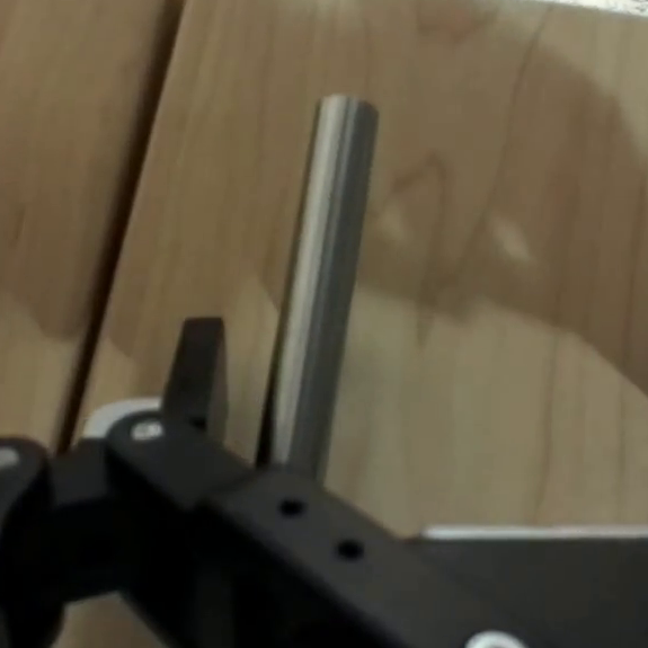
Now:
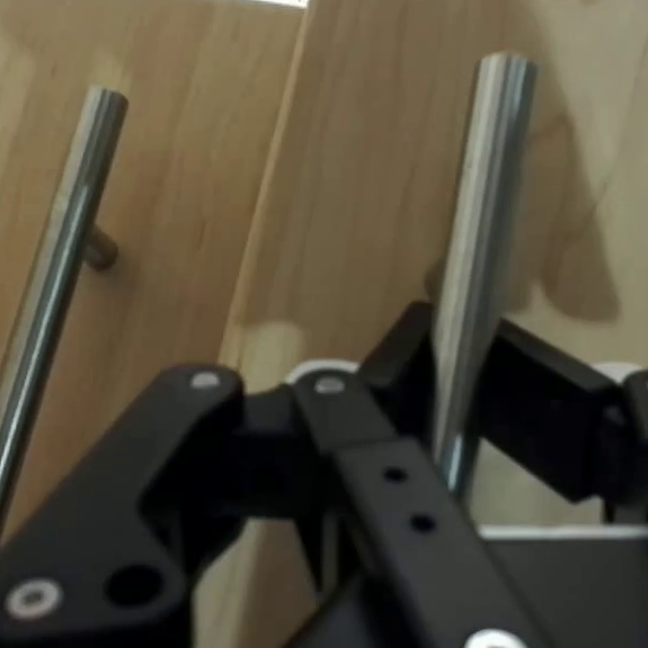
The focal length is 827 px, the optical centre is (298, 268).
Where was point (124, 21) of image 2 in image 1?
out of view
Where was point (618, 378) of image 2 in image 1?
moved
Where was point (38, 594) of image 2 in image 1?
on the gripper
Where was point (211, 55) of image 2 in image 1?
out of view
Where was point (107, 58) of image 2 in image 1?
out of view
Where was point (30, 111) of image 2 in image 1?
out of view
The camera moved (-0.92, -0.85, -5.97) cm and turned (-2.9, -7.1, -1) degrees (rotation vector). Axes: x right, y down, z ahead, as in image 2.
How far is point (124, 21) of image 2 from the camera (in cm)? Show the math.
Match in image 1: out of view, so can't triangulate
Depth ≈ 25.9 cm
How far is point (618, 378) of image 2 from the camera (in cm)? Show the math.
Match in image 1: it moved, so can't triangulate
Depth ≈ 12.7 cm
